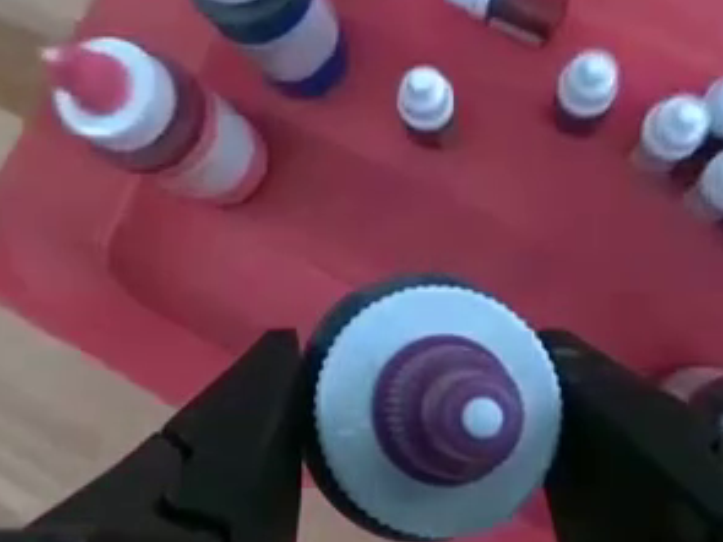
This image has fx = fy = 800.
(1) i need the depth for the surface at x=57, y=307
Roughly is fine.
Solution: 0.26 metres
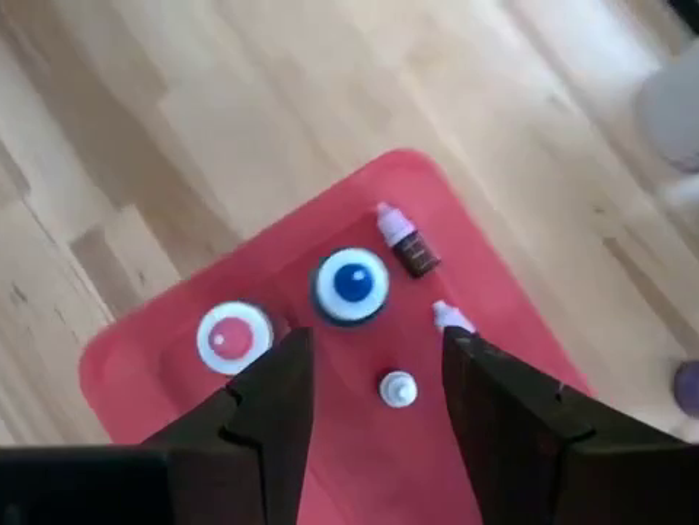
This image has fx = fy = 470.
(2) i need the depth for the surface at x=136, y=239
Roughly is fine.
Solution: 0.27 metres
